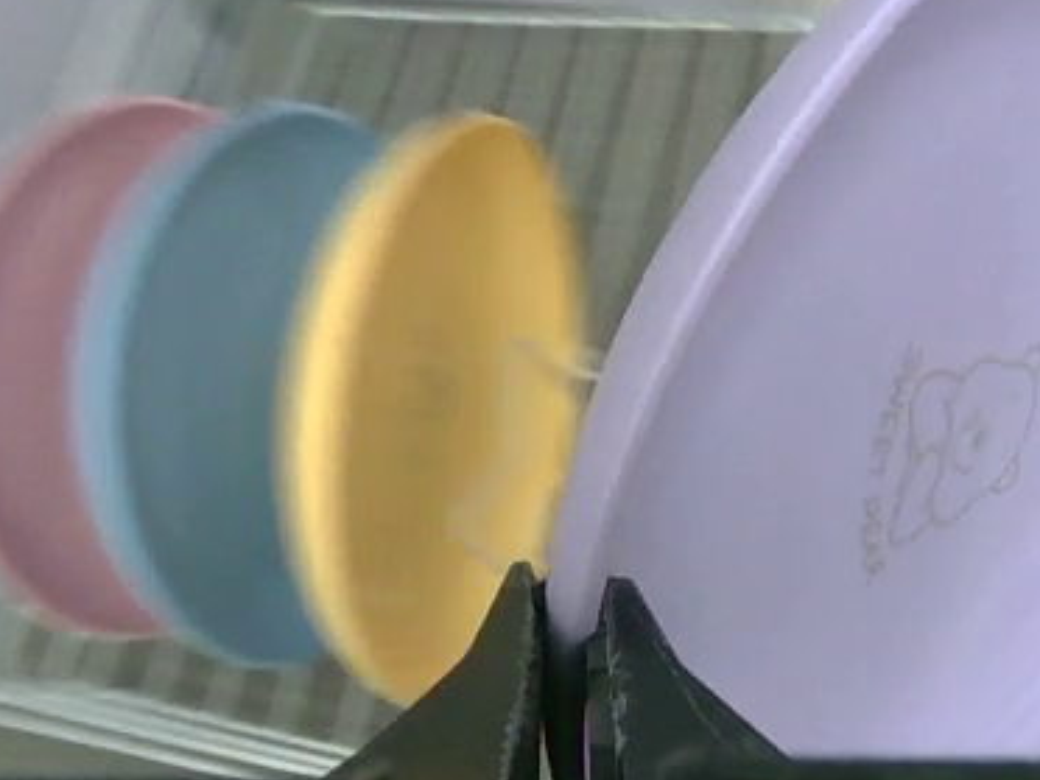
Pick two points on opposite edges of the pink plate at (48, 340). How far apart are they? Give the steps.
Physical size ≈ 15.8 cm
Edges: (19, 598), (74, 115)
Size in pixels = sqrt((74 - 19)^2 + (598 - 115)^2) = 486 px
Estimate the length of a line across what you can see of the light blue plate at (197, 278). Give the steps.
Physical size ≈ 17.3 cm
Edges: (182, 636), (242, 114)
Size in pixels = sqrt((242 - 182)^2 + (636 - 114)^2) = 525 px
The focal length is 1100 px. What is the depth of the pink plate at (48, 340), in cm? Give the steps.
Distance from the camera = focal length * physical size / size in pixels = 1100 * 15.8 / 486 = 35.8 cm
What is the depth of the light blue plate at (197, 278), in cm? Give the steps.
Distance from the camera = focal length * physical size / size in pixels = 1100 * 17.3 / 525 = 36.2 cm
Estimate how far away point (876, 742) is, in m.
0.208
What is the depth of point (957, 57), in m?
0.145
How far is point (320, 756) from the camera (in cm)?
45.6
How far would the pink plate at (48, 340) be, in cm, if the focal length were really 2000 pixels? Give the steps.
Distance from the camera = focal length * physical size / size in pixels = 2000 * 15.8 / 486 = 65.0 cm
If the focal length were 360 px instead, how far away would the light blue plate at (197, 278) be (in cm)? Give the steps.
Distance from the camera = focal length * physical size / size in pixels = 360 * 17.3 / 525 = 11.9 cm
